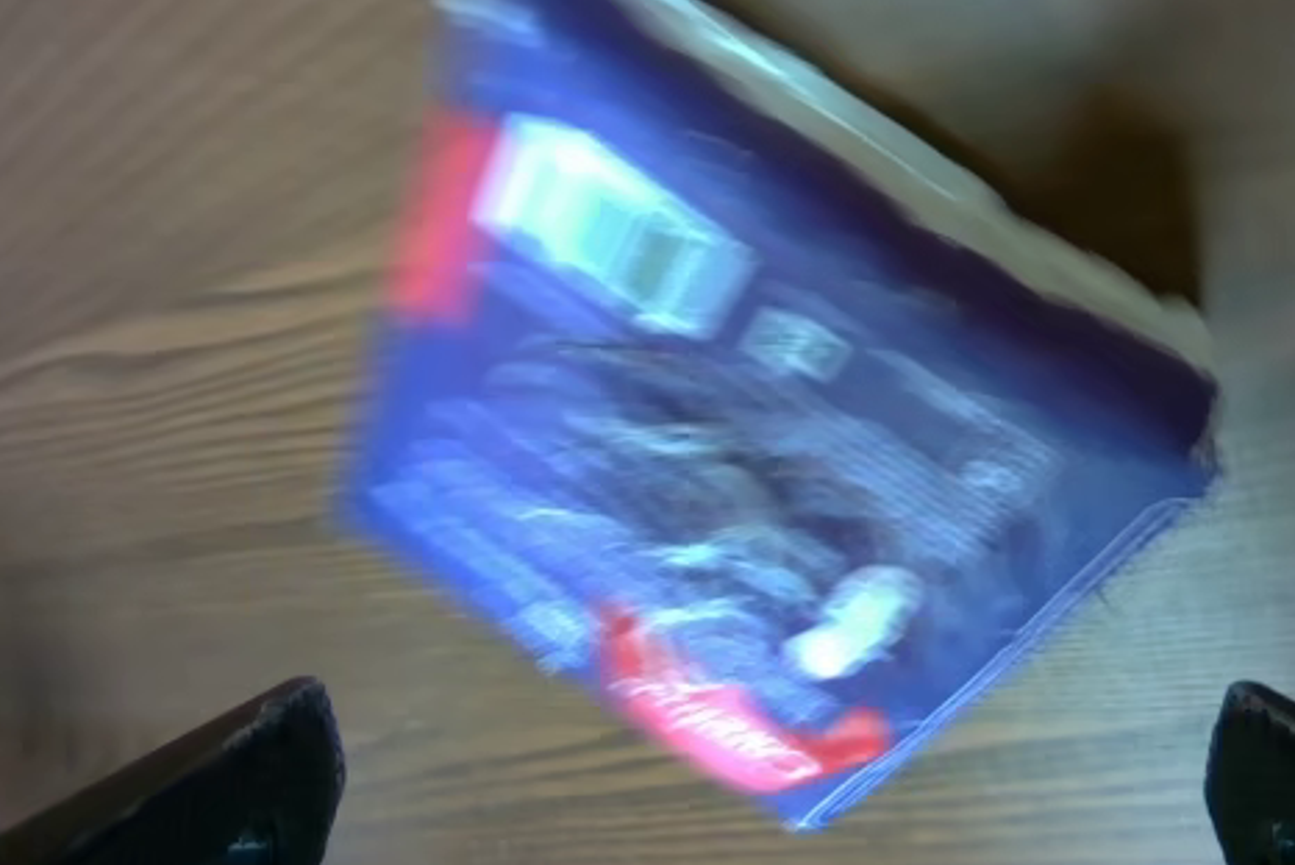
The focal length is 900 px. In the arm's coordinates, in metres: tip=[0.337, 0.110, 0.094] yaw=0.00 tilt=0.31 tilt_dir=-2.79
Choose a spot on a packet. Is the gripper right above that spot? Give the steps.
Packet: at (787, 424)
Spot straight below the gripper: (863, 479)
Error right in the image: about -0.012 m
Error up in the image: about 0.007 m
Image right, in the arm's axes = (cos(yaw), sin(yaw)) = (cos(0.00), sin(0.00)) = (1.000, 0.000)
Image up, in the arm's axes = (-sin(yaw), cos(yaw)) = (0.000, 1.000)
Move = error right * image right + error up * image up = -0.012 * (1.000, 0.000) + 0.007 * (0.000, 1.000) = (-0.012, 0.007) m
Target = tip + move = (0.337, 0.110) + (-0.012, 0.007) = (0.325, 0.117) m
Length of the move = sqrt((-0.012)^2 + 0.007^2) = 0.014 m
Lined up (within 0.02 m)? 0.014 < 0.02, so yes
